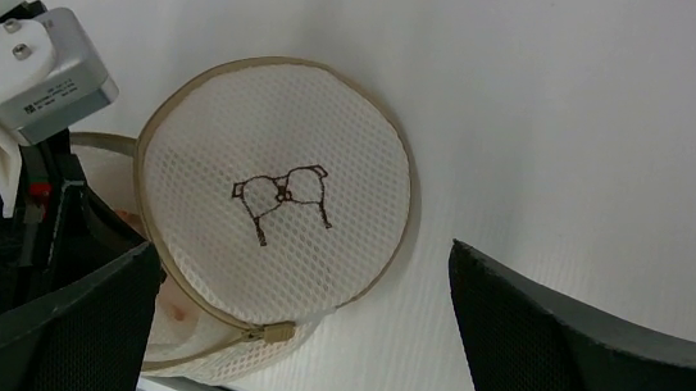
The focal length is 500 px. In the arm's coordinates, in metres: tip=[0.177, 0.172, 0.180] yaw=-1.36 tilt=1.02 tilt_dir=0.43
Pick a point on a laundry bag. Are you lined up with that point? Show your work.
Laundry bag: at (265, 189)
Spot straight below the gripper: (390, 248)
Gap right in the image: about -0.063 m
Gap up in the image: about 0.034 m
Image right, in the arm's axes = (cos(yaw), sin(yaw)) = (cos(-1.36), sin(-1.36)) = (0.209, -0.978)
Image up, in the arm's axes = (-sin(yaw), cos(yaw)) = (0.978, 0.209)
Move = gap right * image right + gap up * image up = -0.063 * (0.209, -0.978) + 0.034 * (0.978, 0.209) = (0.020, 0.069) m
Goal = tip + move = (0.177, 0.172) + (0.020, 0.069) = (0.197, 0.241) m
Length of the move = sqrt(0.020^2 + 0.069^2) = 0.072 m
Lined up (within 0.02 m)? 0.072 >= 0.02, so no
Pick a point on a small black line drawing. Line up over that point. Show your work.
Small black line drawing: at (300, 185)
Spot straight below the gripper: (390, 248)
Gap right in the image: about -0.046 m
Gap up in the image: about 0.037 m
Image right, in the arm's axes = (cos(yaw), sin(yaw)) = (cos(-1.36), sin(-1.36)) = (0.209, -0.978)
Image up, in the arm's axes = (-sin(yaw), cos(yaw)) = (0.978, 0.209)
Move = gap right * image right + gap up * image up = -0.046 * (0.209, -0.978) + 0.037 * (0.978, 0.209) = (0.027, 0.053) m
Goal = tip + move = (0.177, 0.172) + (0.027, 0.053) = (0.204, 0.225) m
Length of the move = sqrt(0.027^2 + 0.053^2) = 0.059 m
Lined up before moving (within 0.02 m)? 0.059 >= 0.02, so no
